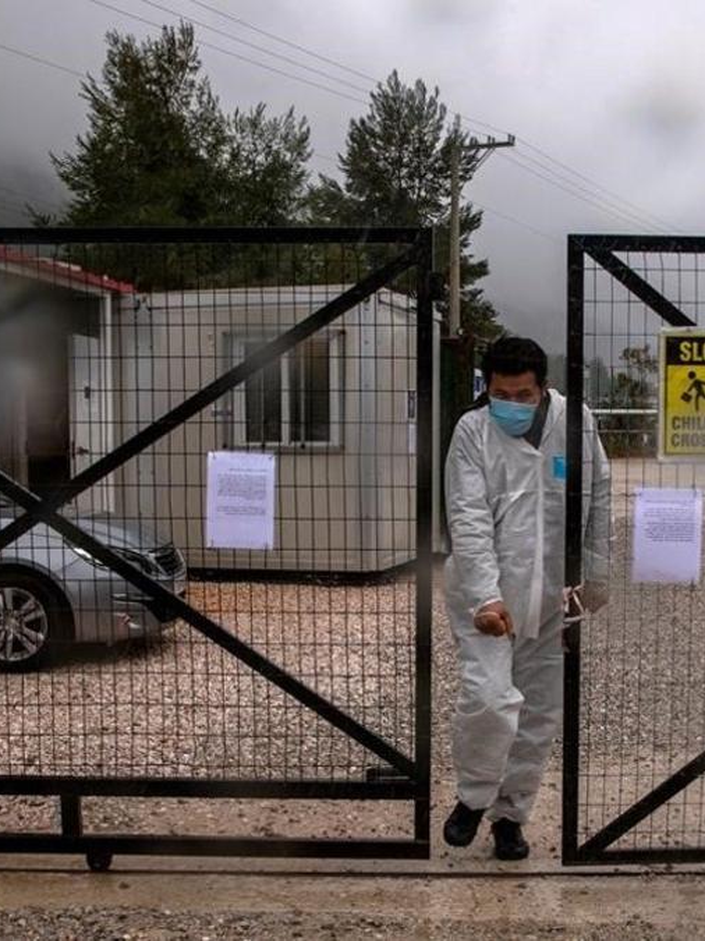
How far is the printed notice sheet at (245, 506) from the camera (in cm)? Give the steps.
Edge pixels: (240, 450), (240, 550)
Actual size ~ 36.5 cm
Size in the image = 550 - 450 = 100 px
Focal length ~ 1050 px
Depth = focal length * actual size / size in the image = 1050 * 36.5 / 100 = 383.2 cm
